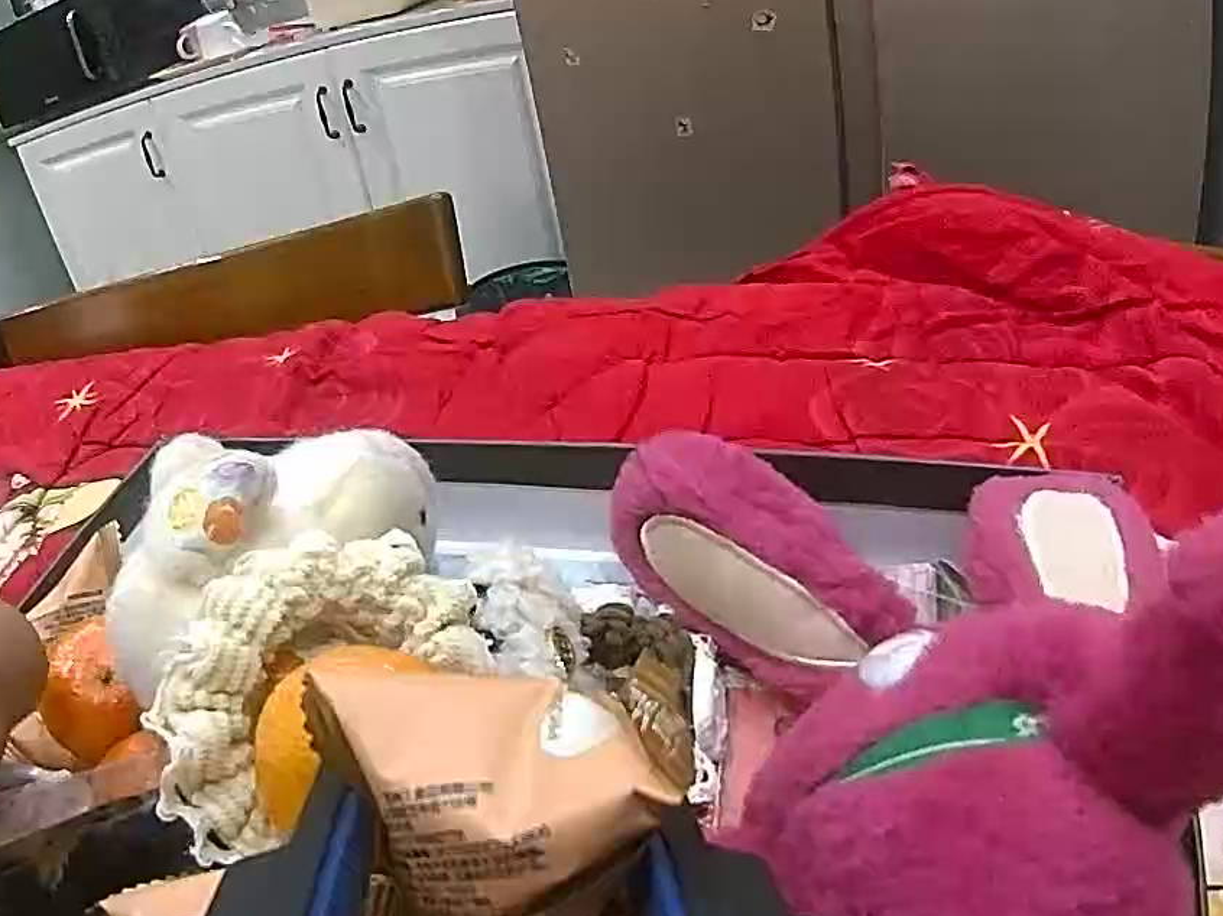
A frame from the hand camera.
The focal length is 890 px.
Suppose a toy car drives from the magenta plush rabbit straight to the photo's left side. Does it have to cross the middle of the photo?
Yes
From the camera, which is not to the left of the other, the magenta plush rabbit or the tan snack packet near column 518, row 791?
The magenta plush rabbit
